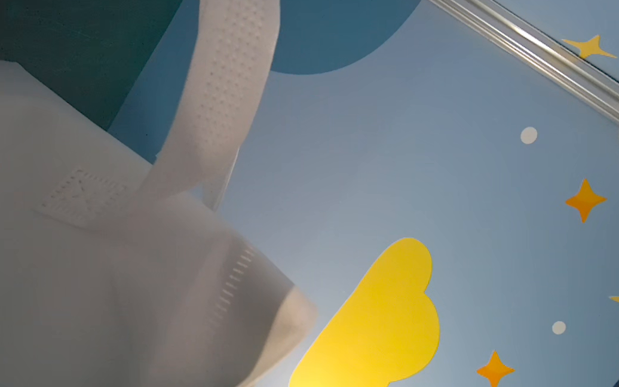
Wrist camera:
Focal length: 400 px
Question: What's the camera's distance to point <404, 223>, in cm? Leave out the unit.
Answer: 67.7

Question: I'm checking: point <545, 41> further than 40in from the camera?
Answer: Nope.

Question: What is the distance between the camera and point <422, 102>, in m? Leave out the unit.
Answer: 0.663

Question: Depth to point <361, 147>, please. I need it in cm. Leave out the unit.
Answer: 65.3

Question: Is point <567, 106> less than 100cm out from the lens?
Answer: Yep.

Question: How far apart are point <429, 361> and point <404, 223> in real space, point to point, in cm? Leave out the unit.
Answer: 21.2

